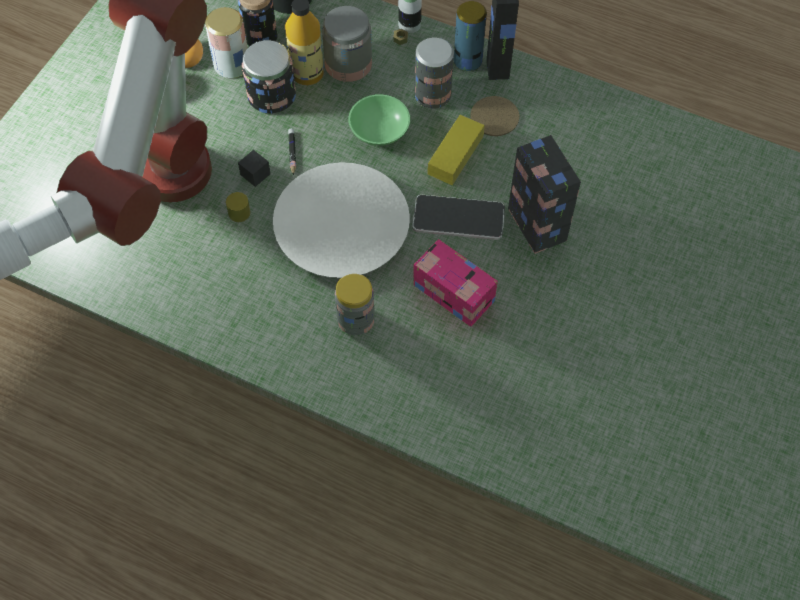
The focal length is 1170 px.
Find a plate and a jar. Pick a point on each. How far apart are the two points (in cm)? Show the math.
Plate: at (341, 219), depth ≈ 199.3 cm
Jar: at (269, 77), depth ≈ 202.1 cm
Offset in the image plane ≈ 27.7 cm
Depth offset = 202.1 − 199.3 = 2.8 cm
Straight-line distance = √(offset in the image plane² + depth offset²) = √(27.7² + 2.8²) = 27.8 cm
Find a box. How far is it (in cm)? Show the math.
Position in the image: (454, 282)
Edge pixels: (421, 258), (488, 307)
Apparent size = √((488 − 421)² + (307 − 258)²) = 83 px
Physical size ≈ 13.3 cm
Distance from the camera = focal length × physical size / apparent size = 1170 × 13.3 / 83 = 187.5 cm
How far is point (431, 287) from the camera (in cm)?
189.3
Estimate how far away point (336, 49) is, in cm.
206.5
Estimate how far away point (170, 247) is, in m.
1.970
